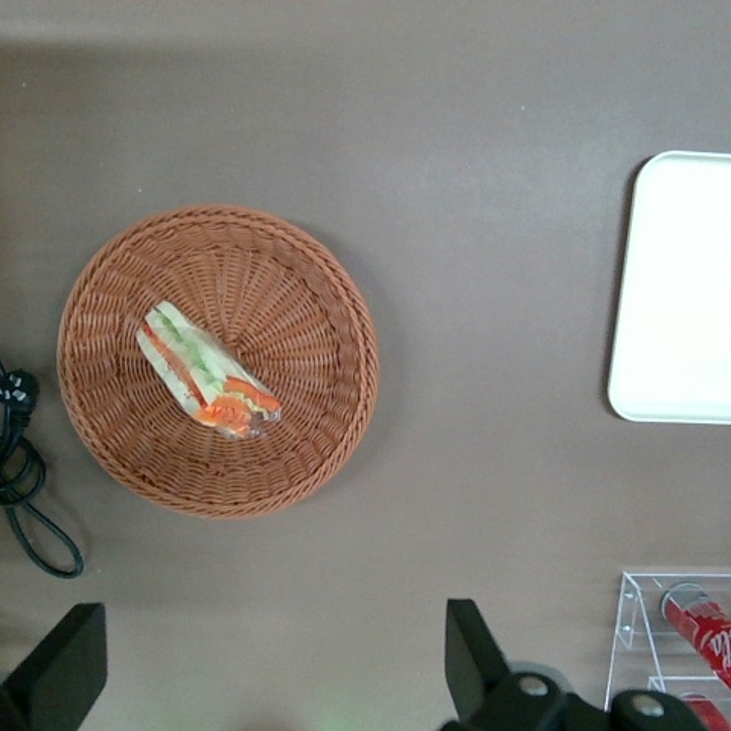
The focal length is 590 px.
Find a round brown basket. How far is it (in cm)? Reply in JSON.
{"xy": [311, 291], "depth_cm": 57.4}
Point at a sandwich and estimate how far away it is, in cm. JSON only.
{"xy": [206, 372], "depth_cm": 51.8}
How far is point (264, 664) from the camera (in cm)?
66.0
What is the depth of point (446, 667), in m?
0.145
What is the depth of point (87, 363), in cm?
56.7
